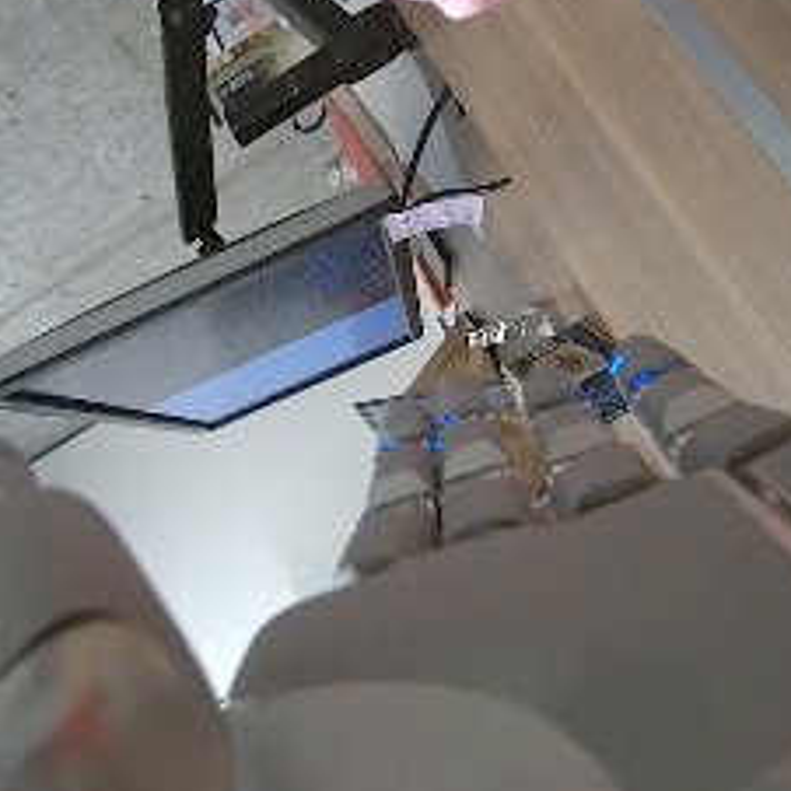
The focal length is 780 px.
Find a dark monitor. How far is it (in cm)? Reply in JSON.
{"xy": [183, 327], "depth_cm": 65.3}
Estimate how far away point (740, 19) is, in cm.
25.0
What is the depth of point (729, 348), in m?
0.371
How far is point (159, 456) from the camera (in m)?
2.480
